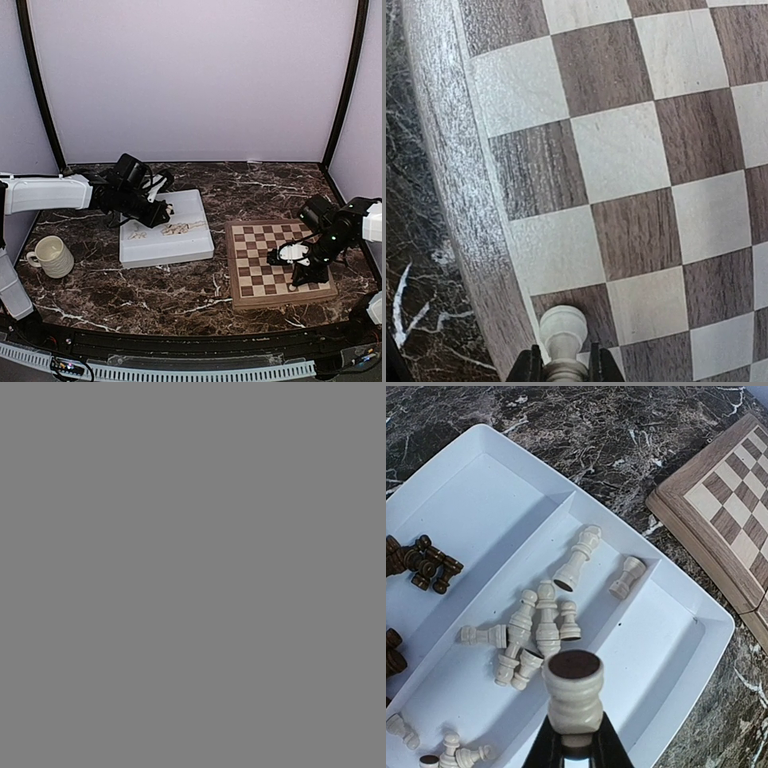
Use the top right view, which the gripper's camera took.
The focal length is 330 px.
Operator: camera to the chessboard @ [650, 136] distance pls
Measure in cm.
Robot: 11.2 centimeters
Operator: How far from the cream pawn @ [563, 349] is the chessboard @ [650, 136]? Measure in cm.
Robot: 7.7 centimeters
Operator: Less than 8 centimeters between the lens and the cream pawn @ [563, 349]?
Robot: no
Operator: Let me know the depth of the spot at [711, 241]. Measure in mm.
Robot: 117 millimeters
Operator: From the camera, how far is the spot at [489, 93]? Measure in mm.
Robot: 110 millimeters
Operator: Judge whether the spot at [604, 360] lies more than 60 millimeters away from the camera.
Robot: yes
